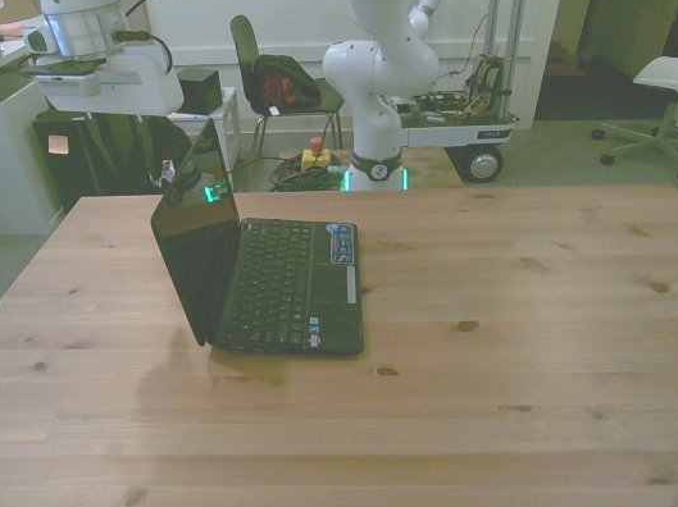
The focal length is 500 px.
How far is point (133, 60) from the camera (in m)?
0.575
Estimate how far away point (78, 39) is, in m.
0.563
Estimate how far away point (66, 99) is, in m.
0.655
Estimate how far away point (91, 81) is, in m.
0.620
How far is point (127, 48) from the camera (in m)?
0.586
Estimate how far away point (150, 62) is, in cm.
56.9
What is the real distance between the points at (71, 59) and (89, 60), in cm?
4.0
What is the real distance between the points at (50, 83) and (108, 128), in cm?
8.7
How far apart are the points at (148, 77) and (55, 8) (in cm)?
11.6
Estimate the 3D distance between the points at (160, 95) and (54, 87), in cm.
17.2
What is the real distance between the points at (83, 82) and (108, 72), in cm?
4.5
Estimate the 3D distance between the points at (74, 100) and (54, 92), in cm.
3.3
